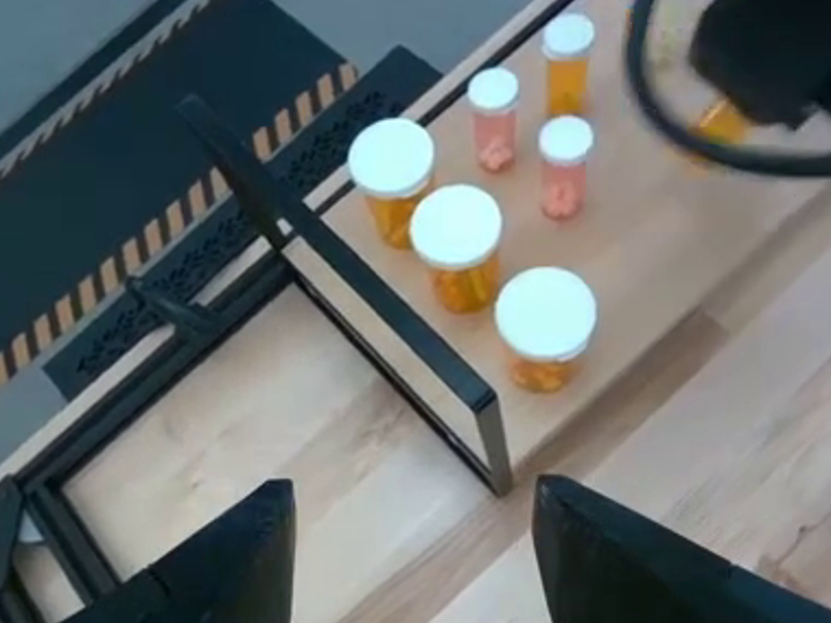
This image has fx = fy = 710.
Swiping the round white cap at (547, 311) toward the gripper: left or right, from the camera's view?
left

If this picture were projected onto a screen, which side would the round white cap at (547, 311) be on for the audience in front: right or left?
right

